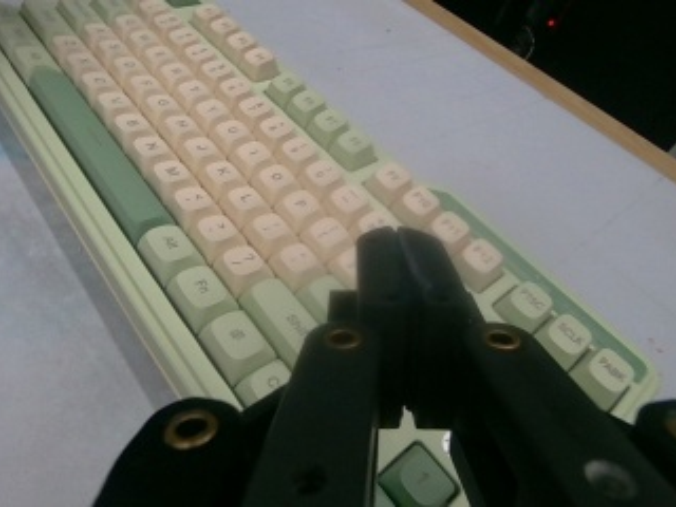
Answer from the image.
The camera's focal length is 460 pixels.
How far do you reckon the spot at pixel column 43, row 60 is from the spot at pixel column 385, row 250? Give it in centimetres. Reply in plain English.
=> Close to 23.2 cm.
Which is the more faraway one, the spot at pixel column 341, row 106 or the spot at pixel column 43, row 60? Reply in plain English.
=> It's the spot at pixel column 341, row 106.
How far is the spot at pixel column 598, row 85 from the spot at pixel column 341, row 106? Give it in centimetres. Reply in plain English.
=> Close to 164.4 cm.
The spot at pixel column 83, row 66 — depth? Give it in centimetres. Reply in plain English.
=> About 23.4 cm.
